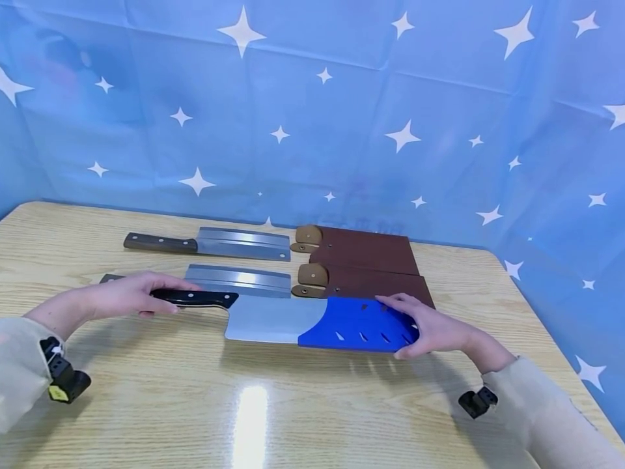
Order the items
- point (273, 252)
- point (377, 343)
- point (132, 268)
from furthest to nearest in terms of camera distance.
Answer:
point (273, 252), point (132, 268), point (377, 343)

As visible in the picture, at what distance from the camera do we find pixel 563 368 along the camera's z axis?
0.514 meters

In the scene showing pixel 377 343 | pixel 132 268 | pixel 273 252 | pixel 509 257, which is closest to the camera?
pixel 377 343

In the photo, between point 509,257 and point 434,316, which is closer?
point 434,316

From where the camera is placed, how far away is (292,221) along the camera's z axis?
65.5 centimetres

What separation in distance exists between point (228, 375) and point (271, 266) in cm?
21.4

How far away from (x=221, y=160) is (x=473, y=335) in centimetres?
49.8

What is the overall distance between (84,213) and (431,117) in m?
0.661

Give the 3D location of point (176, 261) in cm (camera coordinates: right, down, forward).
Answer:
(-23.3, 5.2, 53.1)

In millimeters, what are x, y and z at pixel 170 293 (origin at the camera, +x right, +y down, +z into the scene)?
(-189, 88, 415)

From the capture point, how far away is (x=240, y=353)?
1.443 feet

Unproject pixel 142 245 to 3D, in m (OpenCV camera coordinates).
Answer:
(-0.291, 0.021, 0.532)

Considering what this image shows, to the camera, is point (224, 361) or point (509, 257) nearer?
point (224, 361)

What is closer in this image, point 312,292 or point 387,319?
point 387,319

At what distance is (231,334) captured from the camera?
1.265ft

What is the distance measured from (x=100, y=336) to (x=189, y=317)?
11.0 cm

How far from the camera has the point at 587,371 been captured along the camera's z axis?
0.512 metres

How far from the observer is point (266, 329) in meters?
0.400

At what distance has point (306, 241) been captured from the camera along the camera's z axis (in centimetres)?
63.4

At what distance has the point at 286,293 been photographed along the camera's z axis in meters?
0.523

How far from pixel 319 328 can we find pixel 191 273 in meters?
0.242

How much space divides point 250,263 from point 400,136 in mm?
366

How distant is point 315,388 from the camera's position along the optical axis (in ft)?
1.373
